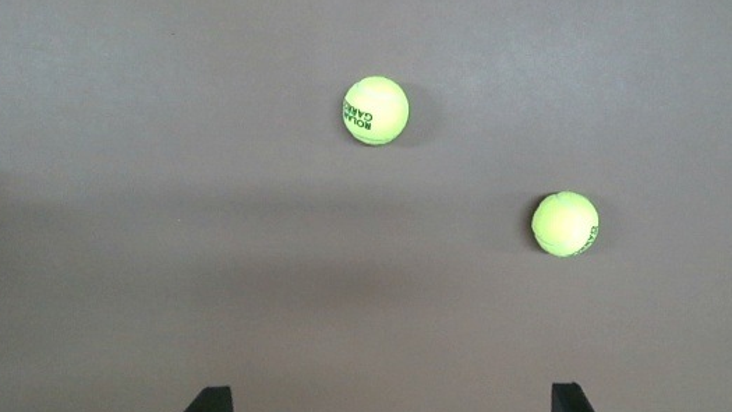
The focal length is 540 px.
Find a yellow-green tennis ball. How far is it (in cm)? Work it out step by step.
Pixel: (377, 108)
Edge pixels: (375, 77), (375, 144)
Apparent size = 144 - 77 = 67 px
Physical size ≈ 6.6 cm
Distance from the camera = focal length * physical size / apparent size = 540 * 6.6 / 67 = 53.2 cm
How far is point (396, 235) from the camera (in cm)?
60.8
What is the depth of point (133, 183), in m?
0.604
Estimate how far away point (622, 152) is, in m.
0.592
